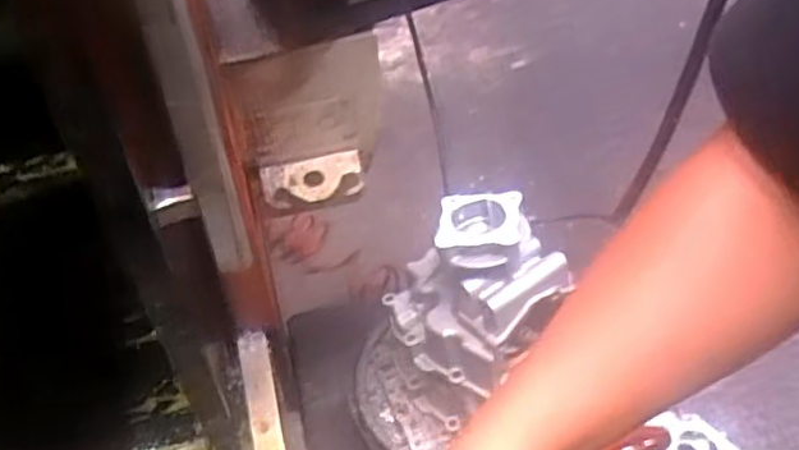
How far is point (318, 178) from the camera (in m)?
0.86
